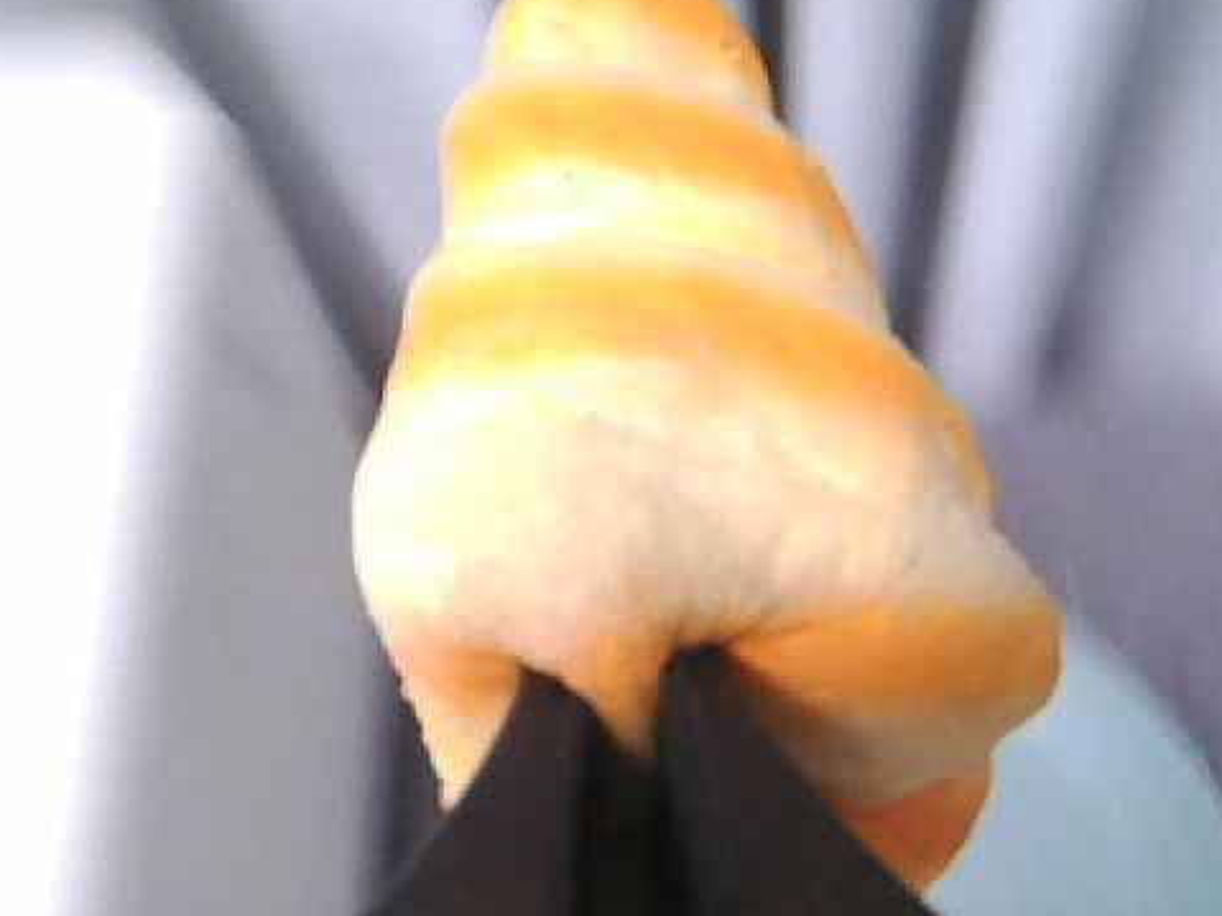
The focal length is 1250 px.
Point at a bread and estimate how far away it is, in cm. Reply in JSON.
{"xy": [659, 437], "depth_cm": 10.8}
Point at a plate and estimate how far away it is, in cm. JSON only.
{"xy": [1103, 876], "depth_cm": 37.2}
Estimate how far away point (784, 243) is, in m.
0.126
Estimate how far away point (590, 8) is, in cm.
14.3
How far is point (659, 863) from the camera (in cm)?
10.4
